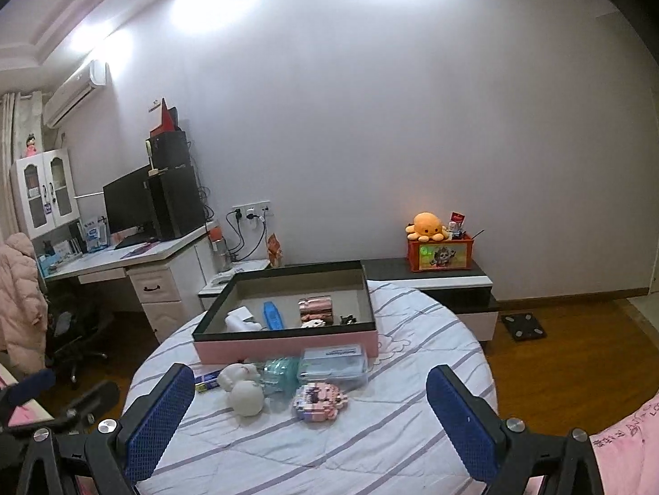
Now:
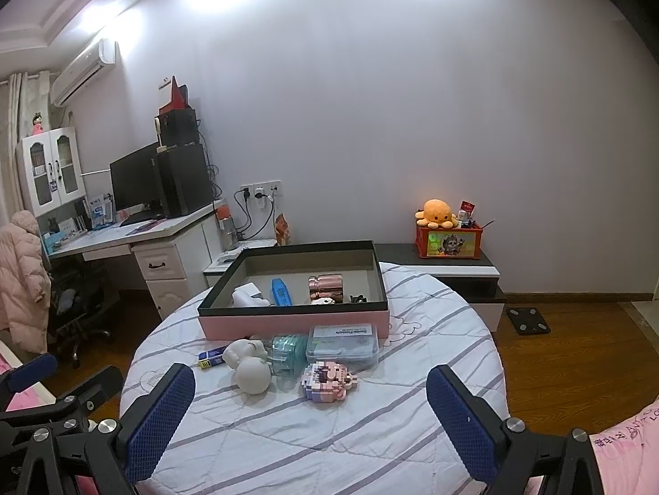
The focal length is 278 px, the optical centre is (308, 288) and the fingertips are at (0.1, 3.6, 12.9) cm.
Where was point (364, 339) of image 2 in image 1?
[353, 359]
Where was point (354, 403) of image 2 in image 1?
[345, 422]
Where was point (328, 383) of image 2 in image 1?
[319, 403]
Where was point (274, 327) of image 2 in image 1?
[266, 350]
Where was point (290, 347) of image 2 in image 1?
[282, 369]
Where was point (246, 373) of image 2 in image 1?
[240, 396]
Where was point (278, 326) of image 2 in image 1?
[270, 350]
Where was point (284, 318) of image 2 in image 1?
[275, 342]
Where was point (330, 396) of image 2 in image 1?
[321, 416]
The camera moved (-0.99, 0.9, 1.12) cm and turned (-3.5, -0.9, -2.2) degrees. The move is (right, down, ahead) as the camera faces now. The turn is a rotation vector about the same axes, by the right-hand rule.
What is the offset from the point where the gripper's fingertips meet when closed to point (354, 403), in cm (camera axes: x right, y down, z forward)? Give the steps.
Same point in image 1: (345, 422)
Lens distortion: too large to triangulate
Depth by eye ≈ 28.6 cm
Right of the camera ≈ 5.0 cm
Down from the camera ≈ 12.7 cm
From the fingertips = (right, down, depth) - fingertips = (5.0, 12.7, 28.6) - (0.1, 3.6, 12.9) = (4.9, 9.1, 15.7) cm
Between the fingers? no
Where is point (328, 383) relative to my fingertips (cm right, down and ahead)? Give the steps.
Same point in image 1: (319, 403)
Lens distortion: small
With the camera's turn undone = (319, 403) rotated by (3.5, 0.9, 2.2) degrees = (319, 384)
Parallax in x = 319 - 328 = -9 px, too small to triangulate
Depth by eye ≈ 29.5 cm
Right of the camera ≈ 2.2 cm
Down from the camera ≈ 10.5 cm
From the fingertips = (right, down, depth) - fingertips = (2.2, 10.5, 29.5) - (0.1, 3.6, 12.9) = (2.1, 6.9, 16.6) cm
Between the fingers? no
